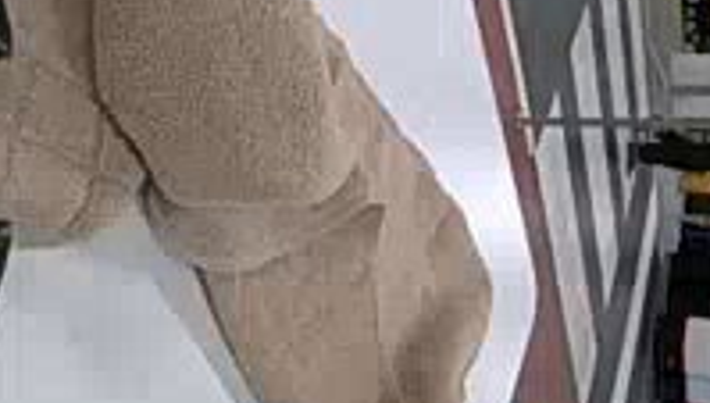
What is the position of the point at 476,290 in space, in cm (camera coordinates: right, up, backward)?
(8.6, -6.3, -57.7)

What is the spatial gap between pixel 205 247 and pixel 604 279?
5.70 metres

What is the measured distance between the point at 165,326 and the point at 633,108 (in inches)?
260.50

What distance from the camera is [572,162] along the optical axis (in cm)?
469.5

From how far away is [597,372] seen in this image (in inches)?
222.70

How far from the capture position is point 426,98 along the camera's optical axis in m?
0.58

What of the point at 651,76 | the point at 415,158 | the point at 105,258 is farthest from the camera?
the point at 651,76

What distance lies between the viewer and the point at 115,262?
347 mm

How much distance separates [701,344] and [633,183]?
7.184 feet

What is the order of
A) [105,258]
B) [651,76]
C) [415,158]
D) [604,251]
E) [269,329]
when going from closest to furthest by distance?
1. [105,258]
2. [269,329]
3. [415,158]
4. [604,251]
5. [651,76]

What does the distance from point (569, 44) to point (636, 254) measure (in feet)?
9.86

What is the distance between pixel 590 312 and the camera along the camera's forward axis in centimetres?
531.0

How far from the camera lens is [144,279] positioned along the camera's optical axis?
0.36 meters

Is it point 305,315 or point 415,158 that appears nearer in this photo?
point 305,315

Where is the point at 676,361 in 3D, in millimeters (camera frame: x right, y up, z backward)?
(3140, -1565, -8091)

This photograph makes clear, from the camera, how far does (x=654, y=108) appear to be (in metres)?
7.32

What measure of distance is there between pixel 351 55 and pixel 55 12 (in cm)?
22.1

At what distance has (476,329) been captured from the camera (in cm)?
56.6

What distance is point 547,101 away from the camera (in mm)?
4137

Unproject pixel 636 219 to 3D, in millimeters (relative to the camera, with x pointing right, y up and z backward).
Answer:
(2376, -137, -6859)

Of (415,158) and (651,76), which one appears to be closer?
(415,158)

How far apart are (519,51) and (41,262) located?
3.57 m

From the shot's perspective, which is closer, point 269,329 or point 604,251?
point 269,329
